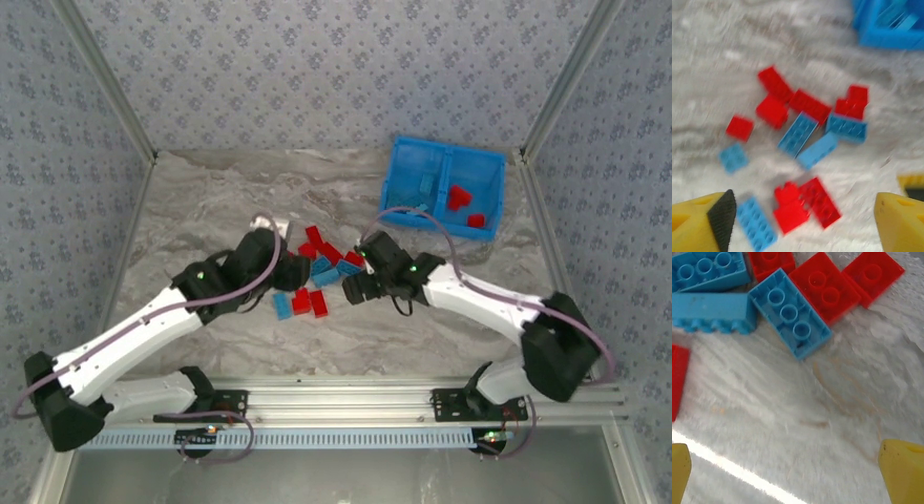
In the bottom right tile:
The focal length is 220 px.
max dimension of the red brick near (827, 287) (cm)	5
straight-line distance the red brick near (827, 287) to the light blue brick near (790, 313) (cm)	3
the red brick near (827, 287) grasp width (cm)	3
